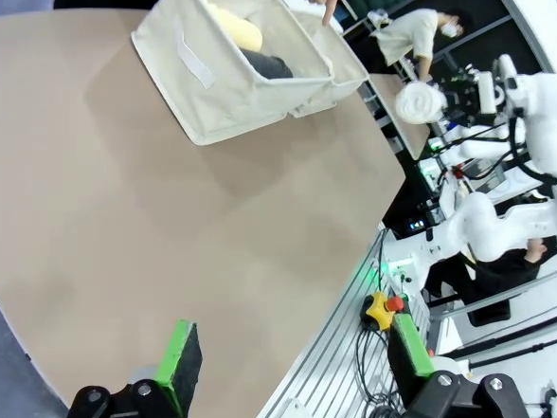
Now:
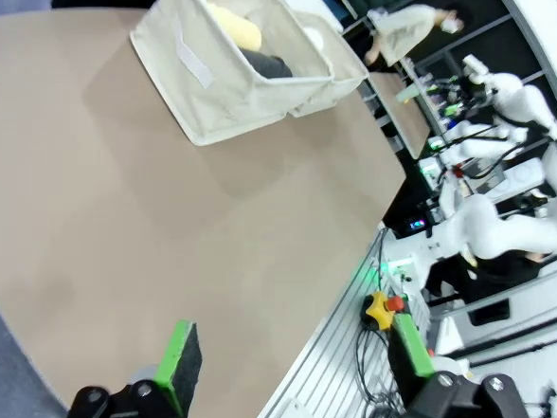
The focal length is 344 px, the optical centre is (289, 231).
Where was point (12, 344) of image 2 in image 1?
[13, 343]
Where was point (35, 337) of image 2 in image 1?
[36, 336]
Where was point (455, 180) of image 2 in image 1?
[455, 181]
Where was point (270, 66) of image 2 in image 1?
[270, 67]
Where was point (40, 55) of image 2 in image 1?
[41, 55]
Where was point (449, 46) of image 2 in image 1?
[449, 47]
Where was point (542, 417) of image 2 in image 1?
[542, 417]
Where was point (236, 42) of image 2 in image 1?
[236, 42]
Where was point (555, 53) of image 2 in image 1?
[555, 54]
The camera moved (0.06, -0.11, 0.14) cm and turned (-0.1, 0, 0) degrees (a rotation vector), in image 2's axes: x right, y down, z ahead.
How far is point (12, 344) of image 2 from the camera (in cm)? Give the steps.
Same point in image 1: (13, 343)
Lens distortion: too large to triangulate
Depth ≈ 22.1 cm
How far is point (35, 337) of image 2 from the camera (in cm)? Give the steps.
Same point in image 1: (36, 336)
Lens distortion: too large to triangulate
Depth ≈ 21.9 cm
